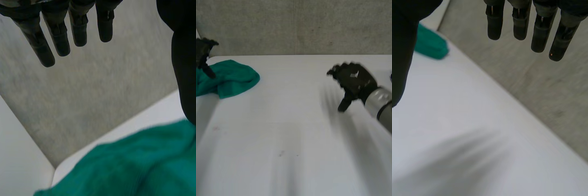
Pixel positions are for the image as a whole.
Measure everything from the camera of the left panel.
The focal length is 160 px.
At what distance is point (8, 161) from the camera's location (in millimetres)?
371

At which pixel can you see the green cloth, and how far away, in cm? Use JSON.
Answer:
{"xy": [143, 163], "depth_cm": 23.8}

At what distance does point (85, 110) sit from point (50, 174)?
22.6 cm

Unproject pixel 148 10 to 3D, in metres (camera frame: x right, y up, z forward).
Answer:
(0.171, 0.297, 0.533)

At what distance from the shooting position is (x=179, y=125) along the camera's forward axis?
1.001 feet

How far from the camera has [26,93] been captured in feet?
1.724

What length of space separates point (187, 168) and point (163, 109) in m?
0.301

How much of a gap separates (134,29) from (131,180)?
47.7 centimetres

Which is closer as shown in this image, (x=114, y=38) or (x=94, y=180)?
(x=94, y=180)

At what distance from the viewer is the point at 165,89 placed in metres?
0.580

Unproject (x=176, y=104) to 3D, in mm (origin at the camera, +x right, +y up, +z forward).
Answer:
(242, -21, 476)

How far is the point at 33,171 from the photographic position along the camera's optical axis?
438 millimetres

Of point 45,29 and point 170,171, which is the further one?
point 45,29

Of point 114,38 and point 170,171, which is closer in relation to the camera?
point 170,171

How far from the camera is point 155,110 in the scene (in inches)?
20.80

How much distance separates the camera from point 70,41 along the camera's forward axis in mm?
518

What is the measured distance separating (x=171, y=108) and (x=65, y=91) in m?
0.340

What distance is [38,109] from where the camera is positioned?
536mm
